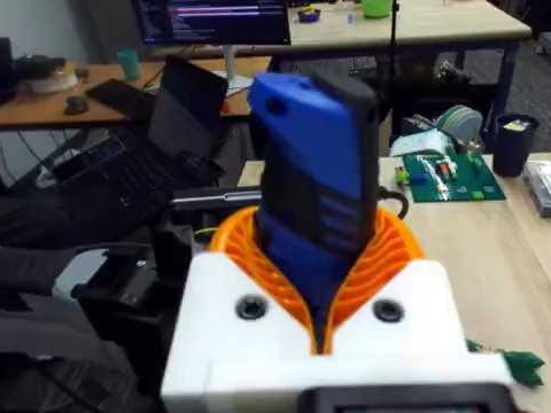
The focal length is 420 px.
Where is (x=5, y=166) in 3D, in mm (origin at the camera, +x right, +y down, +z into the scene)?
(-1591, -236, 2601)

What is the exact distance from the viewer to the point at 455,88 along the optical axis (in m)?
2.435

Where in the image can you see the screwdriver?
(313, 207)

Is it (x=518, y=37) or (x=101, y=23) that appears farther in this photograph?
(x=101, y=23)

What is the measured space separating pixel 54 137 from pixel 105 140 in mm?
2247

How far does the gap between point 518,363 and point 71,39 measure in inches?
140.98

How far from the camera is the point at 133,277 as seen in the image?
380mm

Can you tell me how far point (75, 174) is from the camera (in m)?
1.007

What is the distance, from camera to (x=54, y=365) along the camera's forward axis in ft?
5.395

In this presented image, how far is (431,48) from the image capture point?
2.179 metres

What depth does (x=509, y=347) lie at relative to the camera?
498 mm

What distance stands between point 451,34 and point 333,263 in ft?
7.690

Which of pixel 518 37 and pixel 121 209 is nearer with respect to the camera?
pixel 121 209

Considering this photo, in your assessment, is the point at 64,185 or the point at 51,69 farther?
the point at 51,69

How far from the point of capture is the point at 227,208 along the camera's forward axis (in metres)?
0.279

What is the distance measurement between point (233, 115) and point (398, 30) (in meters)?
1.314

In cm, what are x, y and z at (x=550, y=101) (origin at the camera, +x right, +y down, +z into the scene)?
(227.2, -87.0, 329.7)

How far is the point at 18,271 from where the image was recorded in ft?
1.311
